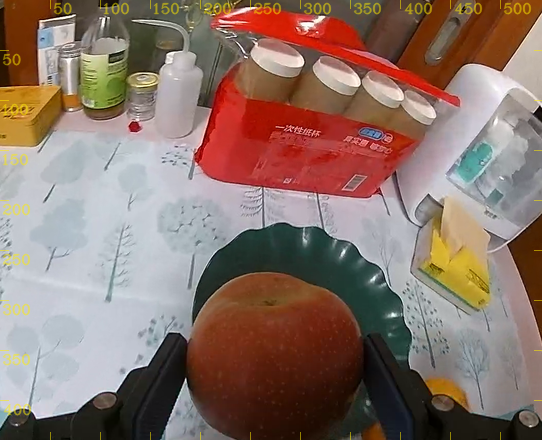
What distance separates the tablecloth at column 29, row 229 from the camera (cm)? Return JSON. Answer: {"answer_cm": 28.5}
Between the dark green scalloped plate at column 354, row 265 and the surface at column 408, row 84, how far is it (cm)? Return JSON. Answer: {"answer_cm": 23.5}
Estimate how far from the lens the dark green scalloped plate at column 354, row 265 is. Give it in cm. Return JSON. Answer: {"answer_cm": 37.6}
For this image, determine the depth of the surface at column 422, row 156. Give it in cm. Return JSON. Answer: {"answer_cm": 45.9}
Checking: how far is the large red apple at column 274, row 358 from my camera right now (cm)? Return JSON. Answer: {"answer_cm": 8.6}
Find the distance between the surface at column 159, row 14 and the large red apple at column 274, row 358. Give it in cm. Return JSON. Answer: {"answer_cm": 53.0}
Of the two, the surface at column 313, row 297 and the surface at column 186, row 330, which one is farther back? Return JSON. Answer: {"answer": "surface at column 186, row 330"}
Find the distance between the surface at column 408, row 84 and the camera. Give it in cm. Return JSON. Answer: {"answer_cm": 33.8}
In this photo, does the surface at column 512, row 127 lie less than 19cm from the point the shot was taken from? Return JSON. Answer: {"answer": false}
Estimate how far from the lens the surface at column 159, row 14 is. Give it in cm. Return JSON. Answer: {"answer_cm": 41.3}
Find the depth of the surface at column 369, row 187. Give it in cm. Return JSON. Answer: {"answer_cm": 46.6}
